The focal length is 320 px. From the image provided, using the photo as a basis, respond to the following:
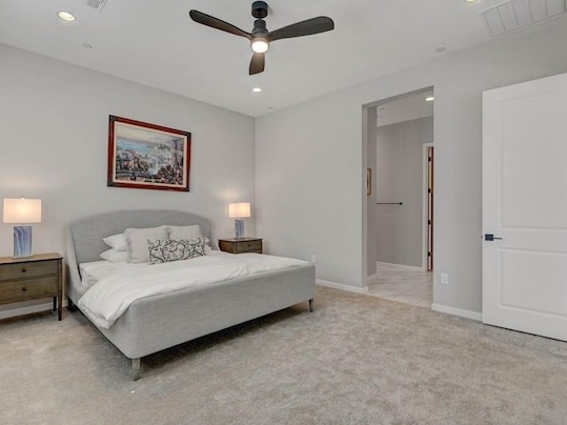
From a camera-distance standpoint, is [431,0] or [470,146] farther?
[470,146]

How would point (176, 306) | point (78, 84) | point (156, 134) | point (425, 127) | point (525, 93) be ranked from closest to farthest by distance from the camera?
point (176, 306), point (525, 93), point (78, 84), point (156, 134), point (425, 127)

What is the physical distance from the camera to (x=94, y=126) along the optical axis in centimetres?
382

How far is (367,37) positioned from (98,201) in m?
3.60

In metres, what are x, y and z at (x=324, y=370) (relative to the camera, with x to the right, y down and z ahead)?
(0.28, 1.11, 2.28)

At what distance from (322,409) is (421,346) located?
126 centimetres

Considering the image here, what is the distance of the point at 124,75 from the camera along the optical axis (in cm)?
395

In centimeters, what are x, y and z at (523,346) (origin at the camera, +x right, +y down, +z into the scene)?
(197, 110, 276)

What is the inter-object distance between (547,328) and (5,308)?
5198 mm

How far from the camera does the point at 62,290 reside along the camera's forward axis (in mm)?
3249

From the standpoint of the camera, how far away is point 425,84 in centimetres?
378

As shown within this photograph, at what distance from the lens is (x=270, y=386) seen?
2.06m

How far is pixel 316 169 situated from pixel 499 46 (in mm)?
2529

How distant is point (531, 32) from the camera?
3.09 m

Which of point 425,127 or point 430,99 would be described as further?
point 425,127

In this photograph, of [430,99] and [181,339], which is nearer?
[181,339]

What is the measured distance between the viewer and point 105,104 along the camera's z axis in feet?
12.8

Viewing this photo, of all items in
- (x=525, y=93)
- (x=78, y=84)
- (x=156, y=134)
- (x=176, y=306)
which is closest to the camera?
(x=176, y=306)

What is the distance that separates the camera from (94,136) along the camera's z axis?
3817 millimetres

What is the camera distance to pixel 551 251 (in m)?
2.92

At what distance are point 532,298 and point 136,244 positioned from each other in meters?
3.95

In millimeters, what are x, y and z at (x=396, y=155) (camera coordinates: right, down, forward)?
(2245, -1156, 6537)

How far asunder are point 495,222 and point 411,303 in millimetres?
1371
